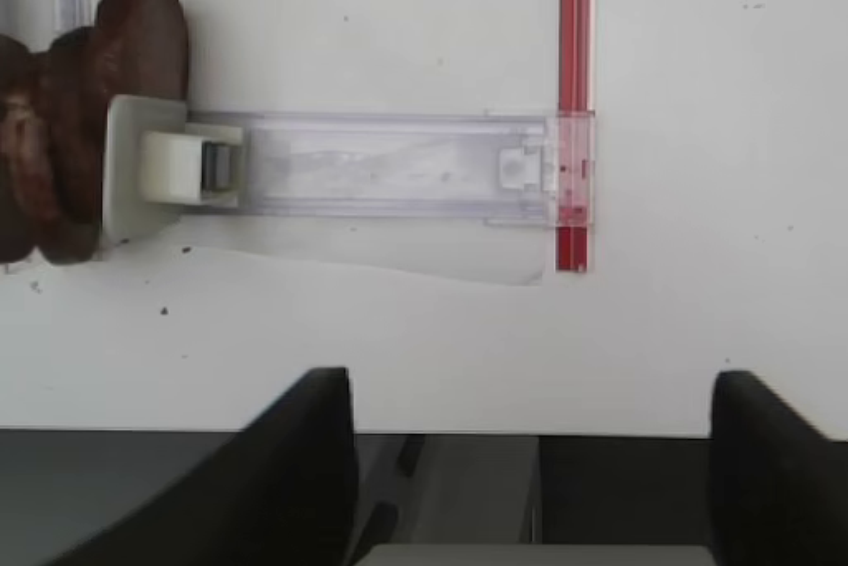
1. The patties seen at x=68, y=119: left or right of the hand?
left
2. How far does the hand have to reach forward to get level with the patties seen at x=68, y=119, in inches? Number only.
4.4
